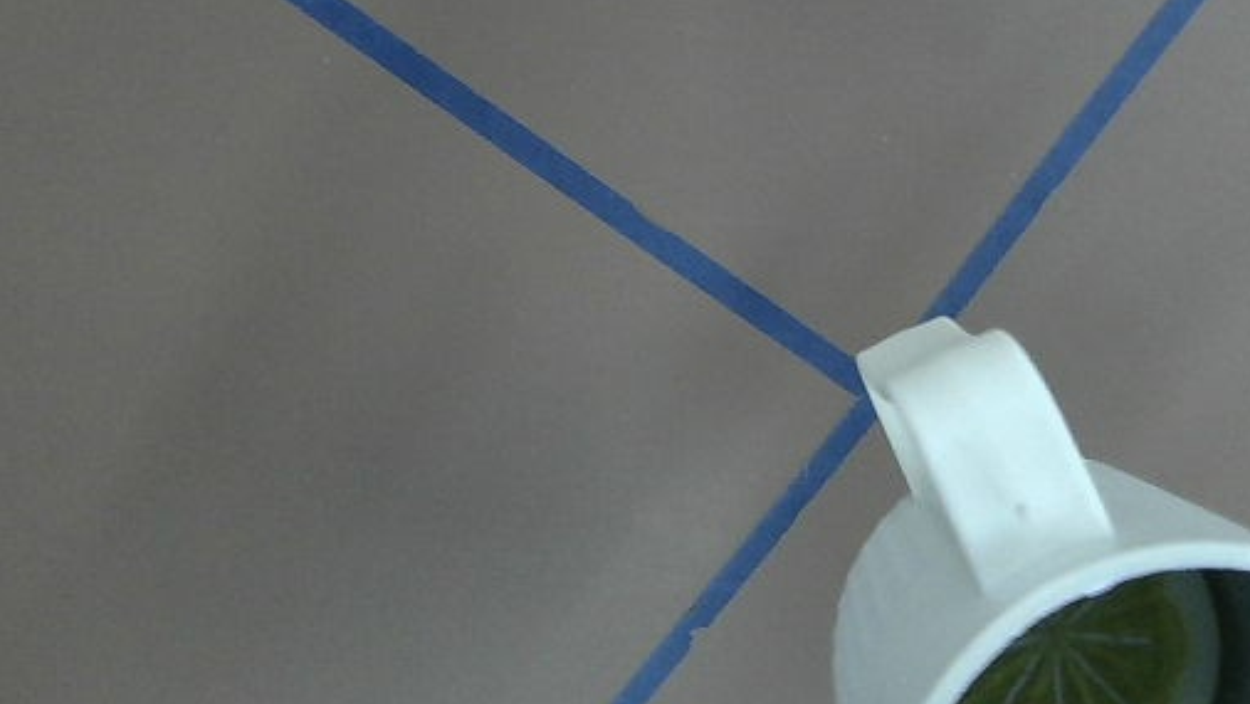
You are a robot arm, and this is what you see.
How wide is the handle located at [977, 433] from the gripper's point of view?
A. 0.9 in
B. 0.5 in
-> A
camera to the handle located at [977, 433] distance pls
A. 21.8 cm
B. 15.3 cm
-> B
